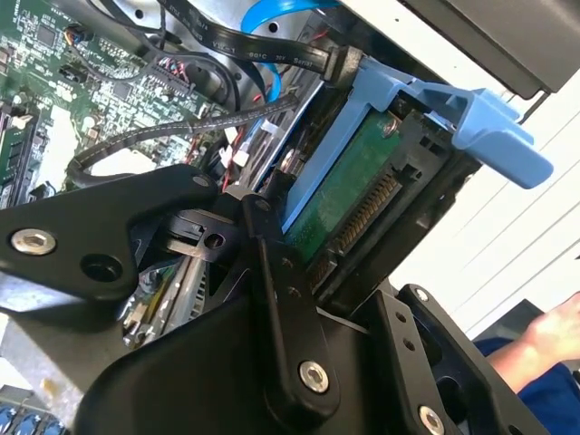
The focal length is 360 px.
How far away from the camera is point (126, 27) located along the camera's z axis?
0.259m

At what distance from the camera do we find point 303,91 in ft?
0.584

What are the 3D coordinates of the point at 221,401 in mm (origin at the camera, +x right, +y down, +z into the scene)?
(-11, 32, 60)

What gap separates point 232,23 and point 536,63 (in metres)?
0.140

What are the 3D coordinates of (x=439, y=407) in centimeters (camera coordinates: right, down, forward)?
(3.2, 4.0, 7.5)

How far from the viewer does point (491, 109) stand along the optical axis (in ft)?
0.263

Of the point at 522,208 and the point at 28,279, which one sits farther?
the point at 522,208

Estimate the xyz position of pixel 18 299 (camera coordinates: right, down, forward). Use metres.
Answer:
(-0.046, 0.014, 0.061)

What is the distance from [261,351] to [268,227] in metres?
0.045

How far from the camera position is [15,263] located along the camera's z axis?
0.199ft

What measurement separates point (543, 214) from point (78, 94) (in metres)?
0.431

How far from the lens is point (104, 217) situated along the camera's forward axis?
0.079 metres

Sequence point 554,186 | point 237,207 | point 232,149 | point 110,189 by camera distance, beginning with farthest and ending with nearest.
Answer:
1. point 554,186
2. point 232,149
3. point 237,207
4. point 110,189

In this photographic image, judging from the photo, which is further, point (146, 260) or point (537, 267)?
point (537, 267)

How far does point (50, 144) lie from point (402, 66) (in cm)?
29.2

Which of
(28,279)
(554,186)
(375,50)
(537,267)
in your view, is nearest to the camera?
(28,279)

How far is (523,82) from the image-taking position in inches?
5.28

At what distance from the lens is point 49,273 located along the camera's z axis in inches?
2.44

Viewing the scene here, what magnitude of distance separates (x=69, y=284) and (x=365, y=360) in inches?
2.65

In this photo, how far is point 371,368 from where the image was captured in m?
0.087

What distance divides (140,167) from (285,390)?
28.5 cm

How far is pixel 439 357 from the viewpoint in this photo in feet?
0.343

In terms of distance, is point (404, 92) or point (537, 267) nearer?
point (404, 92)
